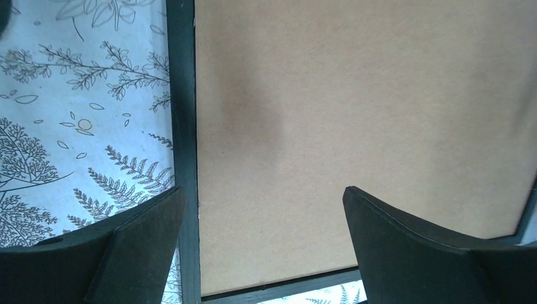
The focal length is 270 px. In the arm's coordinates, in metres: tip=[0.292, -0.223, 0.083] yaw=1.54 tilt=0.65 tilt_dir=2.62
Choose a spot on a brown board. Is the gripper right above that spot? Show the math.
Brown board: pixel (366, 94)
Where the gripper would land: (239, 156)
Error right in the picture: about 0.106 m
Error up in the picture: about 0.043 m
Picture right, in the arm's axes = (cos(yaw), sin(yaw)) = (cos(1.54), sin(1.54)) = (0.031, 1.000)
Picture up, in the arm's axes = (-sin(yaw), cos(yaw)) = (-1.000, 0.031)
Move = error right * picture right + error up * picture up = 0.106 * (0.031, 1.000) + 0.043 * (-1.000, 0.031) = (-0.040, 0.107) m
New position = tip + move = (0.292, -0.223) + (-0.040, 0.107) = (0.252, -0.116) m
Distance to move = sqrt((-0.040)^2 + 0.107^2) = 0.114 m
Lined up (within 0.02 m)? 0.114 >= 0.02, so no
